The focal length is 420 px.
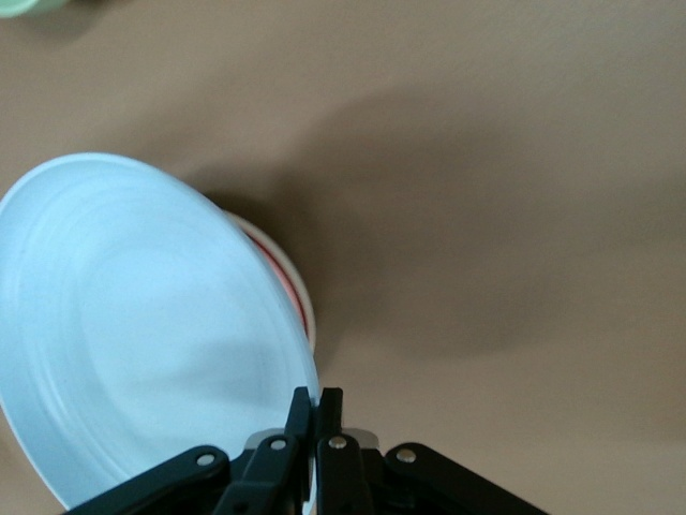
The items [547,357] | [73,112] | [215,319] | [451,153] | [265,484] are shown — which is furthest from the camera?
[73,112]

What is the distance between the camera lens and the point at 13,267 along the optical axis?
0.195 m

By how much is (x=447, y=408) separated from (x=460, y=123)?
237 mm

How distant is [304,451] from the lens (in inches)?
4.93

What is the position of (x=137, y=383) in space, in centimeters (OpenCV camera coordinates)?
(-11.0, 6.6, 21.8)

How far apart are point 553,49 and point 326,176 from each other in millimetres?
166

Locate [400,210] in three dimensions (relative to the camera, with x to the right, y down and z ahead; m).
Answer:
(0.040, -0.036, 0.308)

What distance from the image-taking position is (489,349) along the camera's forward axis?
0.330 m

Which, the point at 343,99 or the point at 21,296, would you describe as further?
the point at 343,99

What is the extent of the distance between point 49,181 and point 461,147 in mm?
233

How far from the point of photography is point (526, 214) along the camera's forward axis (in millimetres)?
284

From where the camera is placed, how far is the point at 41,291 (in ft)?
0.670

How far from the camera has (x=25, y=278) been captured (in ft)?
0.654

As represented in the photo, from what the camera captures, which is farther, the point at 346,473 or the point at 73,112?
the point at 73,112

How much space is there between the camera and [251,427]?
201 mm

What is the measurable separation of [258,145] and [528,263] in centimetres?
22.0

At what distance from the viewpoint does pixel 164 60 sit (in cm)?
31.6
